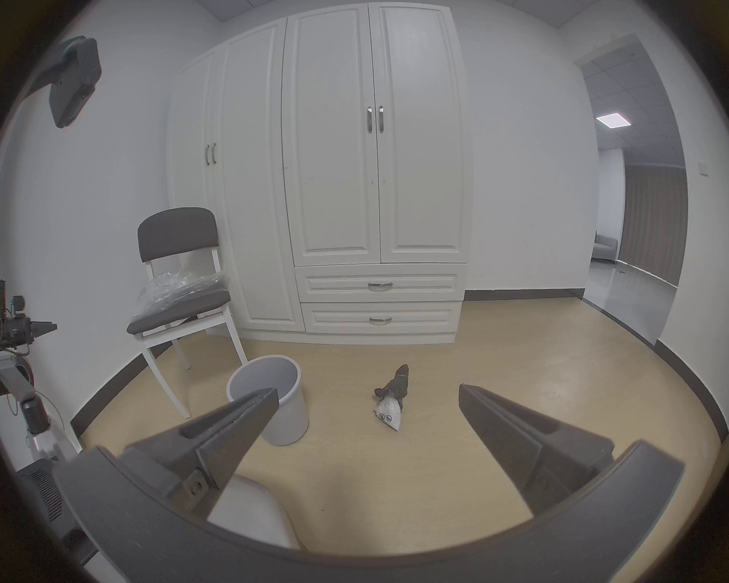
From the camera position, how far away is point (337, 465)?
1.533 feet

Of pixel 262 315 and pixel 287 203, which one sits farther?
pixel 262 315

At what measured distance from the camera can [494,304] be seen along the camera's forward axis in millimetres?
1398

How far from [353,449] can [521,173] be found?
192.1 centimetres

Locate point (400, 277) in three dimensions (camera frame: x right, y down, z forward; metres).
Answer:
(0.159, -0.068, 0.867)

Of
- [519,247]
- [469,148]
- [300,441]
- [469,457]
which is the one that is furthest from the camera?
[519,247]

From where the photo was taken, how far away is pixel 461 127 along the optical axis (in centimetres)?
60.4

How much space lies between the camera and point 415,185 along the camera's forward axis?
0.72 m

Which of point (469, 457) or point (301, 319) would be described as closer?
point (469, 457)

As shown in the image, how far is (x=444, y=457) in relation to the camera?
0.47m

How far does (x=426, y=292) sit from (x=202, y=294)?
0.92 metres

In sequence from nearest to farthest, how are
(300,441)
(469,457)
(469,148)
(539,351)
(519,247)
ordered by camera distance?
1. (469,457)
2. (300,441)
3. (469,148)
4. (539,351)
5. (519,247)

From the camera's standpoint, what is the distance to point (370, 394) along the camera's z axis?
28.97 inches

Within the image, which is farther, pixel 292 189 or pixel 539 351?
pixel 539 351

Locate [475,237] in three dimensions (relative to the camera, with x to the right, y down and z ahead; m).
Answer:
(0.824, -0.410, 1.317)

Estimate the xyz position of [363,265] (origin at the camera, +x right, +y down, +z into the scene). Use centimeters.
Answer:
(-0.6, -11.7, 86.2)

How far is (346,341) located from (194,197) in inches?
44.65

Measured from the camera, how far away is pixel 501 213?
4.028 feet

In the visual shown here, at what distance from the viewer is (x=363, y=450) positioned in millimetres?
517

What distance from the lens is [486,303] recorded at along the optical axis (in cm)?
144.2

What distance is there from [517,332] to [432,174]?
1.05 m

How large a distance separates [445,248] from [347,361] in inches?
27.27

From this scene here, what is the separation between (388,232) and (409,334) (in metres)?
0.52
